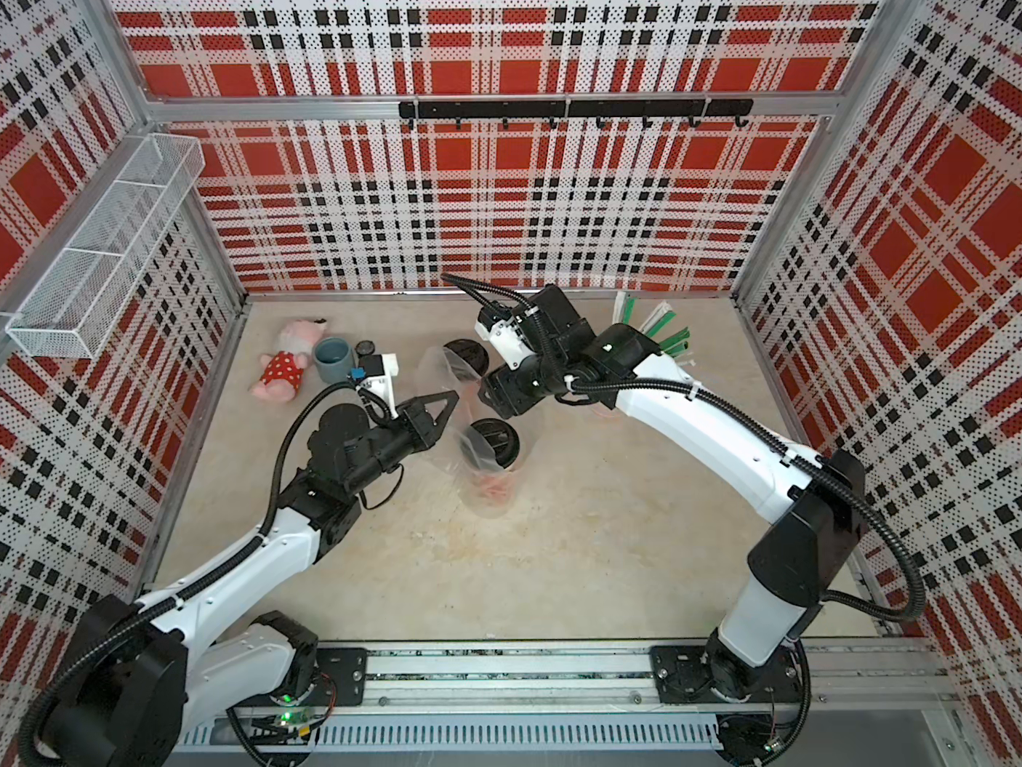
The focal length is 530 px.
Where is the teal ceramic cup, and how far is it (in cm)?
(331, 352), 105.7 cm
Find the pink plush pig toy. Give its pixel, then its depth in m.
(280, 378), 1.009 m
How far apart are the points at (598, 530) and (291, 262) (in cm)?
86.4
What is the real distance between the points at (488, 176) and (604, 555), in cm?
72.4
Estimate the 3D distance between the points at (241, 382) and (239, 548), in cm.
62.8
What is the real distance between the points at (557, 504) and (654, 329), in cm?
35.0
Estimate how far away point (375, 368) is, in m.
0.713
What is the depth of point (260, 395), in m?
1.027
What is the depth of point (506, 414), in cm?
72.1
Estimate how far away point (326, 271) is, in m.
1.243
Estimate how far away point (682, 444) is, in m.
0.522
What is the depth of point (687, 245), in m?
1.195
